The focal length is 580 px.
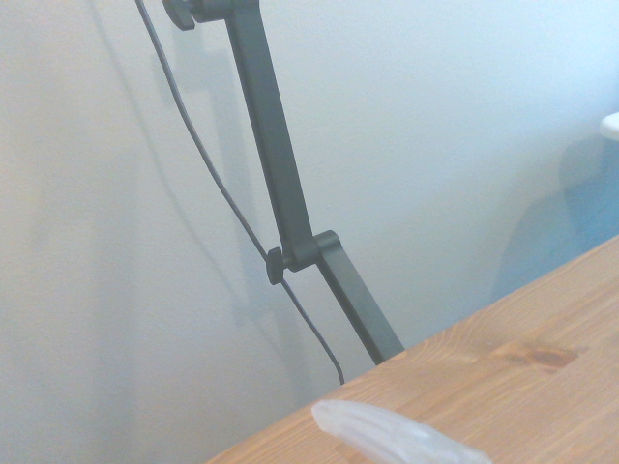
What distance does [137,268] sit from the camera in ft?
2.224

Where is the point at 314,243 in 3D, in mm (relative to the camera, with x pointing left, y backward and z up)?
(-8, -588, -4)

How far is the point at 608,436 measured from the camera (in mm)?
393

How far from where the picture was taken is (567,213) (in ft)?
3.800

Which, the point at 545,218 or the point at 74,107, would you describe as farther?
the point at 545,218

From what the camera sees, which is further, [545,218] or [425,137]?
[545,218]

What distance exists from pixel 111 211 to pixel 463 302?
0.677m

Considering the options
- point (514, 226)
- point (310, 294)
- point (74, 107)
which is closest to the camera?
point (74, 107)

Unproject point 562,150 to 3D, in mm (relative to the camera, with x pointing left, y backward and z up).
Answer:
(-466, -1076, 162)

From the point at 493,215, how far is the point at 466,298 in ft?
0.525

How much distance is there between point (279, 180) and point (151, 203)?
0.181 m

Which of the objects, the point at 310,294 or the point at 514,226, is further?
the point at 514,226

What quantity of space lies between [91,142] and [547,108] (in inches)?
30.01

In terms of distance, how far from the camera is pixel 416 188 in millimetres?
896

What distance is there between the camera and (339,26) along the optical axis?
722 mm

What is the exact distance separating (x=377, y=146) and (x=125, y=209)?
0.361 m

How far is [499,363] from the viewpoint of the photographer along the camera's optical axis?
46.6 cm

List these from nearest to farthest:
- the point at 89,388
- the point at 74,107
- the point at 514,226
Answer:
the point at 74,107
the point at 89,388
the point at 514,226

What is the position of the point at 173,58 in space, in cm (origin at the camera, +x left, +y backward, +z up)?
(14.0, -62.0, 19.0)

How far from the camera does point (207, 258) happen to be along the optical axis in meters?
0.726

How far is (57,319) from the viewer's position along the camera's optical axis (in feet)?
2.120

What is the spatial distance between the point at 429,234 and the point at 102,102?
1.827ft

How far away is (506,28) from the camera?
886mm
